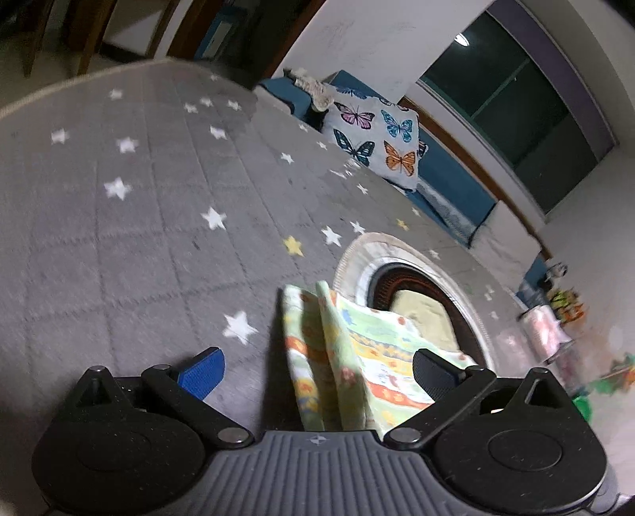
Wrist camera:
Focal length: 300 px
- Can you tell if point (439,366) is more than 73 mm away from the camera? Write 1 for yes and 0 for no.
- 1
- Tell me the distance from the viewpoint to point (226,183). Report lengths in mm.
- 272 mm
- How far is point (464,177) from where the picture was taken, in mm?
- 1725 mm
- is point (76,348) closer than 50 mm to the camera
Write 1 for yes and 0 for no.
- 0
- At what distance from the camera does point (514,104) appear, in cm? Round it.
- 192 cm
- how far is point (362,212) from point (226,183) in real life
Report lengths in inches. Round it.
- 8 in
